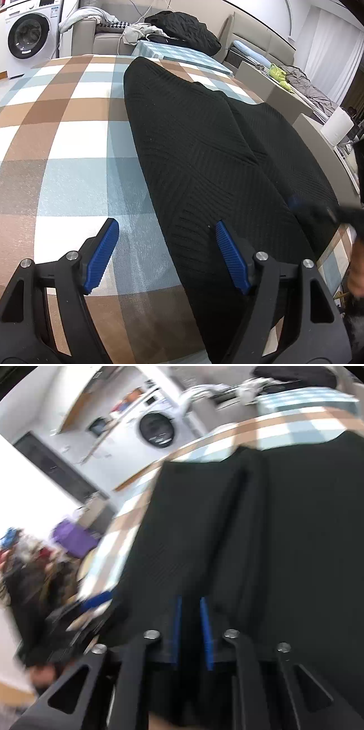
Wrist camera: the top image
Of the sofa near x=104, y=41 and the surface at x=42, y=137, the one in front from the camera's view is the surface at x=42, y=137.
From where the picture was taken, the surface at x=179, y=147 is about 16.0 cm away.
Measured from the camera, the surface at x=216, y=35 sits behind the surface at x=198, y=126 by 201.7 cm.
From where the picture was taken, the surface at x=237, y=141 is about 19.4 cm away.
